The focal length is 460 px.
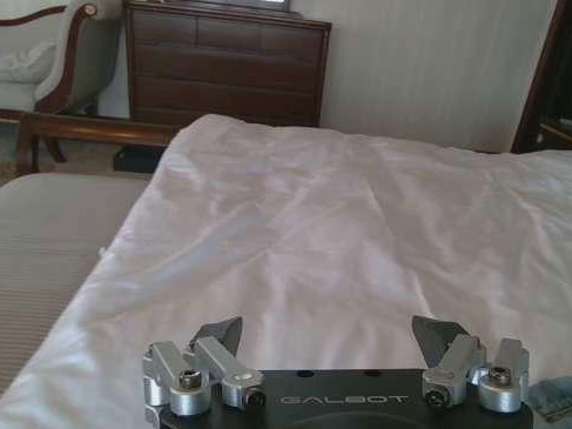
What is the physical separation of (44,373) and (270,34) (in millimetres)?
2551

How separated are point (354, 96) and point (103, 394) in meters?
3.17

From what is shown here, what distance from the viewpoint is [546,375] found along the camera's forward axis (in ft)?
1.67

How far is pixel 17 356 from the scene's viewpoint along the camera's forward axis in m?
0.70

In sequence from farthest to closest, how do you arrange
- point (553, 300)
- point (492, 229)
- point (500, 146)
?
point (500, 146), point (492, 229), point (553, 300)

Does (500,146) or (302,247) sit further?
(500,146)

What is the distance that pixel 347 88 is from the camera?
10.926 feet

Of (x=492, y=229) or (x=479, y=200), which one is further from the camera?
(x=479, y=200)

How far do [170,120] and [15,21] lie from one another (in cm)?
117.2

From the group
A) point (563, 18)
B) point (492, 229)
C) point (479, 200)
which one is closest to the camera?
point (492, 229)

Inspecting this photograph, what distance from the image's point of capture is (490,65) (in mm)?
3289

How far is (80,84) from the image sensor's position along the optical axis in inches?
104.18

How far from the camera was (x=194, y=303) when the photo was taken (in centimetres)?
56.9

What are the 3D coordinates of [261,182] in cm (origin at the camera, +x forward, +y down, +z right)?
(97.8, -6.6, -5.1)

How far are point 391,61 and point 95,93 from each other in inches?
78.33

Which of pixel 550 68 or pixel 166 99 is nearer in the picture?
pixel 166 99

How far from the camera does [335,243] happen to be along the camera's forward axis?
0.74 meters

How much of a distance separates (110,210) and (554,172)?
1.24 metres

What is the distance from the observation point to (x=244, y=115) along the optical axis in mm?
2878

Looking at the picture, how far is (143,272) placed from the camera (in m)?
0.62

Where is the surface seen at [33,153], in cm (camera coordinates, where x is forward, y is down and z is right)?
(138.1, -17.9, -73.8)

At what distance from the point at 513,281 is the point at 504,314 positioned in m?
0.10

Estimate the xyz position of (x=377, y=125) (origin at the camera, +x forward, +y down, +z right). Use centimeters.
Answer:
(344.4, -66.6, 68.5)
